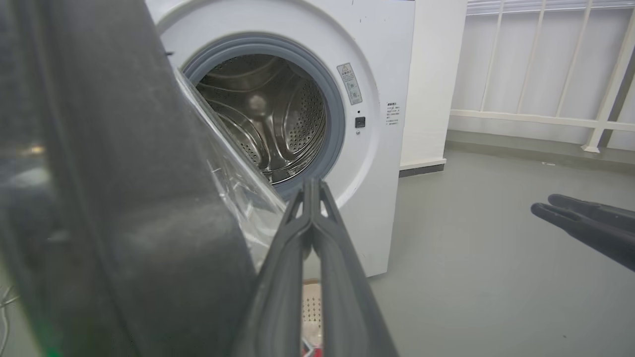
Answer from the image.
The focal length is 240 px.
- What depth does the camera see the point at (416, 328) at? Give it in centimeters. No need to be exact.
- 59 cm.
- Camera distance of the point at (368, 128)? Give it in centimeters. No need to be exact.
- 53 cm.
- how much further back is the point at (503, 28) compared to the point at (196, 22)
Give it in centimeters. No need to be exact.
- 100 cm.
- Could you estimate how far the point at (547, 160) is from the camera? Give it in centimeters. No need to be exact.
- 137 cm.
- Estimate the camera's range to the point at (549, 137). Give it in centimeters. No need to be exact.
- 148 cm.
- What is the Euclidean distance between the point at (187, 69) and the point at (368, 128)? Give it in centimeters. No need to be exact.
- 36 cm.
